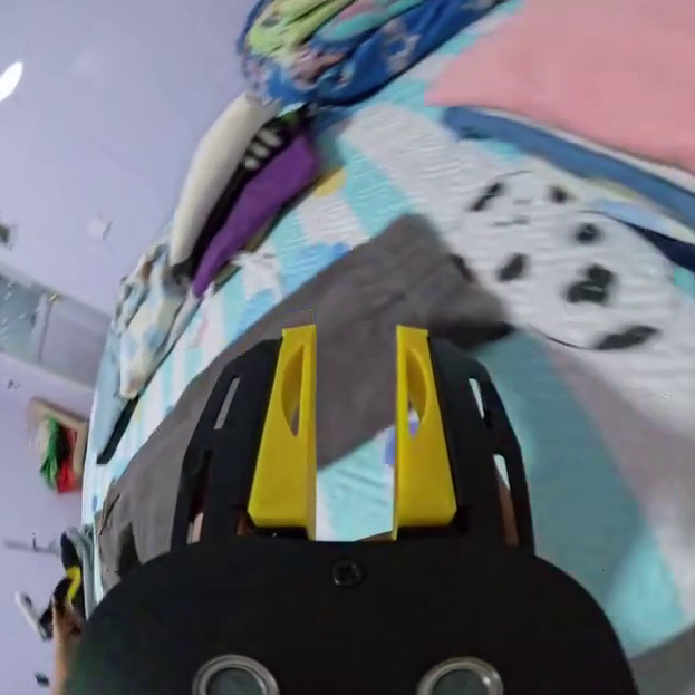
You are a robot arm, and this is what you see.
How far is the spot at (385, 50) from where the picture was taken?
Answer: 17.2 inches
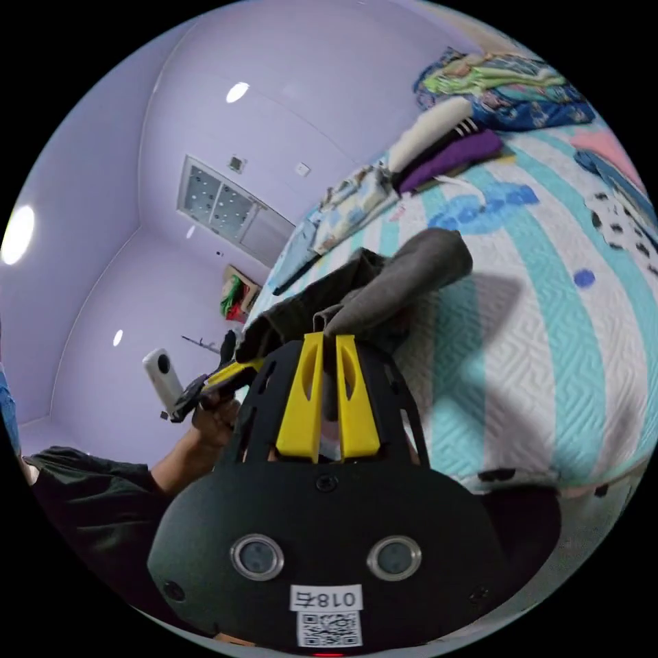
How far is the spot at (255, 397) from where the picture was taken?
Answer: 3.0 inches
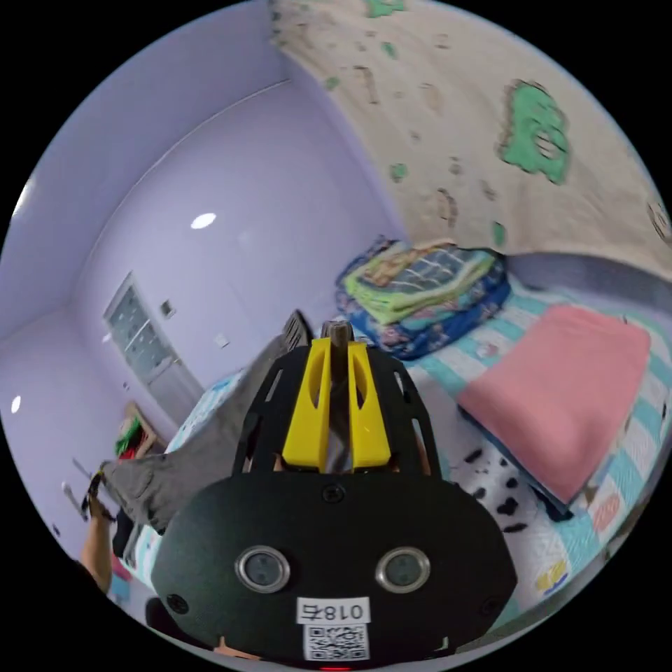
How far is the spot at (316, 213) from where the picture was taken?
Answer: 57.1 inches
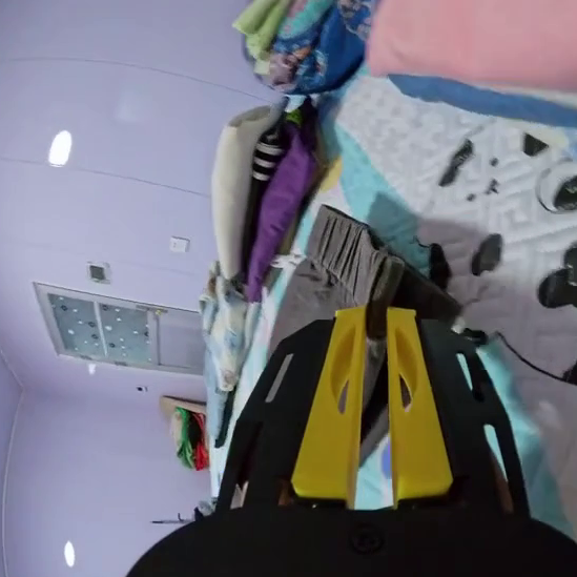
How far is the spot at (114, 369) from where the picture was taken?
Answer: 107.4 inches
